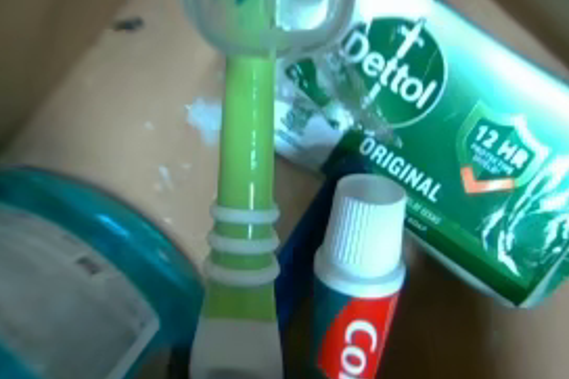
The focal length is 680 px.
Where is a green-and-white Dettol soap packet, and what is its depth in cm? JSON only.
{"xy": [423, 107], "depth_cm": 17.2}
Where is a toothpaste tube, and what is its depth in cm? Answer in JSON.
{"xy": [358, 260], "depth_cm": 16.6}
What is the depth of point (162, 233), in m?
0.209
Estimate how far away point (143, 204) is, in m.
0.216
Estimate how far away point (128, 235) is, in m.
0.189
